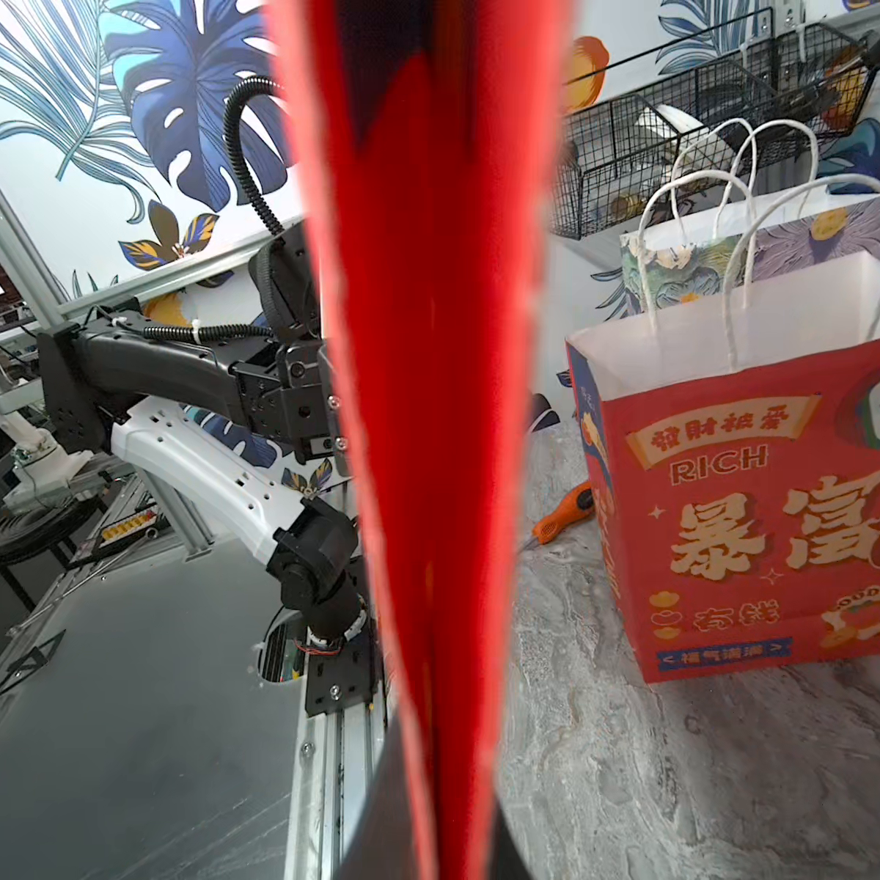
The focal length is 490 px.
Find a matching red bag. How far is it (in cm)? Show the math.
Position in the image: (782, 495)
Edges: (782, 276), (849, 656)
Size in the image = √((849 - 782)² + (656 - 276)²) = 386 px
Physical size ≈ 27.9 cm
Depth = focal length × physical size / size in the image = 490 × 27.9 / 386 = 35.4 cm
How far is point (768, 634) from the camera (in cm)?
38.1
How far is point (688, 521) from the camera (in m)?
0.34
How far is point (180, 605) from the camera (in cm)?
71.0
